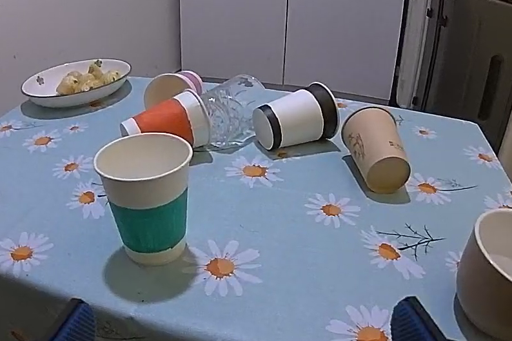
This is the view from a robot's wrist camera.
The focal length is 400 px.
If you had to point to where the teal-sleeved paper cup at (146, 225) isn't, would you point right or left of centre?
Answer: right
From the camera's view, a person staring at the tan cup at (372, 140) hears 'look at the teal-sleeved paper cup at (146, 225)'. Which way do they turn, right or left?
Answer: left
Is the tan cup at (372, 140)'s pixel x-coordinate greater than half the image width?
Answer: yes
